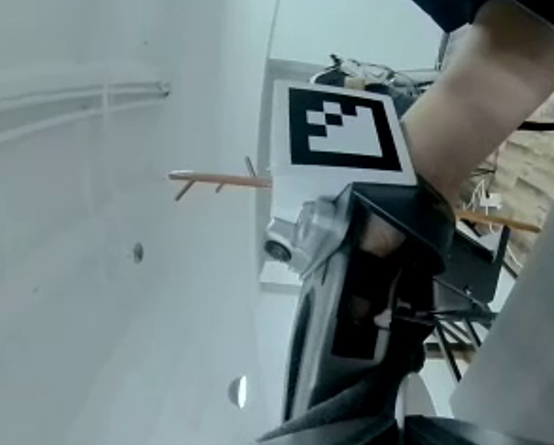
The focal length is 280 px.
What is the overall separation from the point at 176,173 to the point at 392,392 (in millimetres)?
1105

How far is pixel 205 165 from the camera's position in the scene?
14.251ft

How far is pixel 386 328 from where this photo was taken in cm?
11.5

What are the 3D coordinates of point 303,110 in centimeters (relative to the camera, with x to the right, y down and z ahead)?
(1.0, -5.4, 14.0)

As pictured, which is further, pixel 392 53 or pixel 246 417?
pixel 246 417

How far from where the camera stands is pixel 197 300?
5.161 m

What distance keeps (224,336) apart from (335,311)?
581.3cm

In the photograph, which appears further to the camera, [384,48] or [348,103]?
[384,48]

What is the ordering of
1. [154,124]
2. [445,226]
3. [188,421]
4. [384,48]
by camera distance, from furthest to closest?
1. [188,421]
2. [154,124]
3. [384,48]
4. [445,226]

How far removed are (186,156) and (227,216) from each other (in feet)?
3.446

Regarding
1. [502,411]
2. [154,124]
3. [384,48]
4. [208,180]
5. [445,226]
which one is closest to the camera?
[445,226]

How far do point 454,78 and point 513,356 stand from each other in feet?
1.881

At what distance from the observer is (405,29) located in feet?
10.721

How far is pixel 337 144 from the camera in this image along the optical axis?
130mm

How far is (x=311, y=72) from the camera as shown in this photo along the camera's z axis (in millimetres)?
3742

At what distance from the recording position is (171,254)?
4901 millimetres

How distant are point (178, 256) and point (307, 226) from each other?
5045mm

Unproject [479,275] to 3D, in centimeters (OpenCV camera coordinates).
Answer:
(11.5, 2.9, 13.5)

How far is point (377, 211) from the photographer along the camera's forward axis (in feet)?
0.393

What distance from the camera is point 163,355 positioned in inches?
176.97

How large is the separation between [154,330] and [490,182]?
4.772 meters

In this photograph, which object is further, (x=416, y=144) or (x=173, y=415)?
(x=173, y=415)

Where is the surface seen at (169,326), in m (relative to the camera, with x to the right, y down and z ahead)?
(-1.846, 1.613, 4.764)
